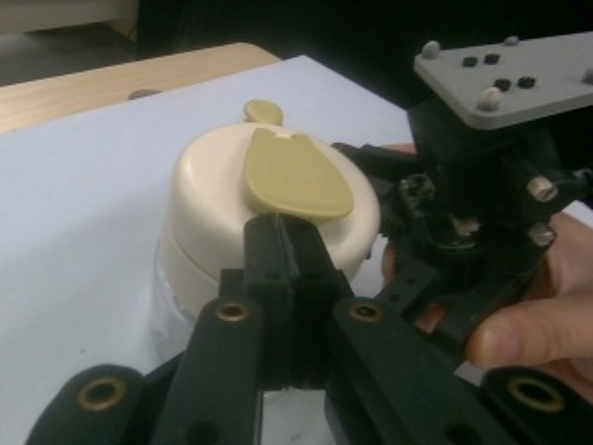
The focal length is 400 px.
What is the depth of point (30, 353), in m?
0.196
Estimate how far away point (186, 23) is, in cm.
126.7
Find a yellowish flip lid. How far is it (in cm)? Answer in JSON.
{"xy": [295, 184], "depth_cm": 11.2}
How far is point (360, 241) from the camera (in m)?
0.131
